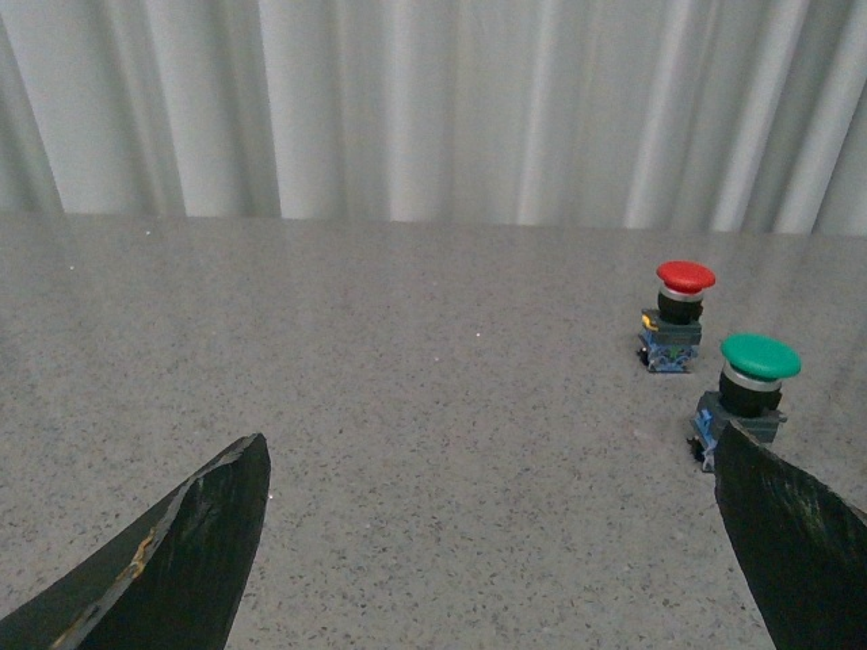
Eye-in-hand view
lateral delta fingertips to the green button @ 748,393
Give it in cm.
right by 16
Q: lateral offset of the red button @ 678,316 from the end effector's fingertips. Give it in cm.
right by 16
Could you estimate how far the green button @ 748,393 is from the camera (cm)?
28
